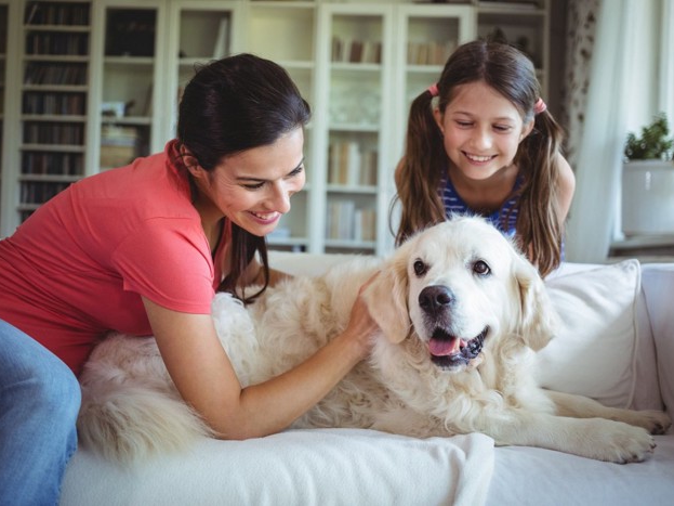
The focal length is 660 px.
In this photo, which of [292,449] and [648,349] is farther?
[648,349]

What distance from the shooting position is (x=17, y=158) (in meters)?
6.11

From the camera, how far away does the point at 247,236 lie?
199 cm

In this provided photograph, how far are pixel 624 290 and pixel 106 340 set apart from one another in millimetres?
1601

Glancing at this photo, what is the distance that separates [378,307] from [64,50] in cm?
545

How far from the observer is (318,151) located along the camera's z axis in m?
5.94

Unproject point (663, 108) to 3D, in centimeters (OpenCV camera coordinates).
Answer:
(219, -96, 443)

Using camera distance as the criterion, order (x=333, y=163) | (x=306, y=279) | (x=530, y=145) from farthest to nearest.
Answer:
(x=333, y=163)
(x=530, y=145)
(x=306, y=279)

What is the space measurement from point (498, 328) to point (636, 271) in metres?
0.81

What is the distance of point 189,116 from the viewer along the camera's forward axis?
1.59 meters

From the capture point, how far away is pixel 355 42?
600 centimetres

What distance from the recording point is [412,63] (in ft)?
19.5

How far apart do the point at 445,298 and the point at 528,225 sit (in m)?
0.95

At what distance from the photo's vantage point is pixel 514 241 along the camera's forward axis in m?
2.06

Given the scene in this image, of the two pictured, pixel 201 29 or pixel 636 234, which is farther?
pixel 201 29

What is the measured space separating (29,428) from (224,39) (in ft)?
17.3

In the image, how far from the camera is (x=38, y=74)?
6.09m

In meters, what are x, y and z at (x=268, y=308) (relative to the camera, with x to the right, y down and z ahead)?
(-0.20, 0.16, 1.97)

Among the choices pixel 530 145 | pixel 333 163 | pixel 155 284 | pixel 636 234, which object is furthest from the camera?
pixel 333 163

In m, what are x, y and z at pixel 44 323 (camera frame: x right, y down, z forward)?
(-0.72, 0.17, 1.63)

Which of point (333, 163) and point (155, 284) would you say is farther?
point (333, 163)

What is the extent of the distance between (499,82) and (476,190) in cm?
49

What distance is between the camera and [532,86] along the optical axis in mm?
2332
